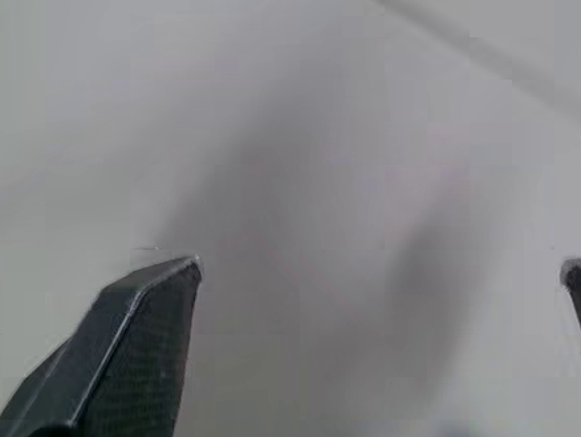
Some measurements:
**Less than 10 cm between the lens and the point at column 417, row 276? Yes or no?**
no

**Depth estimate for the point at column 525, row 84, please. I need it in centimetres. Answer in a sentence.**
The camera is separated from the point at column 525, row 84 by 19.1 cm.

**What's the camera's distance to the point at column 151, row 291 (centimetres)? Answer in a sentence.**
The range from the camera to the point at column 151, row 291 is 7.7 cm.

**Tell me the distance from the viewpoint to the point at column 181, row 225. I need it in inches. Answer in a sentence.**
Seen from the camera, the point at column 181, row 225 lies at a depth of 5.9 in.

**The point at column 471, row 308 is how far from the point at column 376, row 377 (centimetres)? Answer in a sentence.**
The vector from the point at column 376, row 377 to the point at column 471, row 308 has a length of 3.6 cm.

